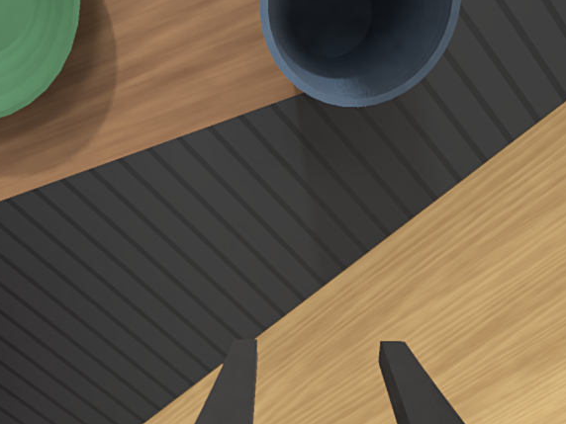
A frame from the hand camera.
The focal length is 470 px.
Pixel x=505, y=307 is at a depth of 42 inches.
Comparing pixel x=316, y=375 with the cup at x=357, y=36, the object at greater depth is pixel x=316, y=375.
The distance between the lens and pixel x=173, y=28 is 10 inches.
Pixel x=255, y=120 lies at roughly 11 inches from the camera.
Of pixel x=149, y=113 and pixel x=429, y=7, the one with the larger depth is pixel x=149, y=113.
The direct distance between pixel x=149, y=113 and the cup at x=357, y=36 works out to 5 inches.
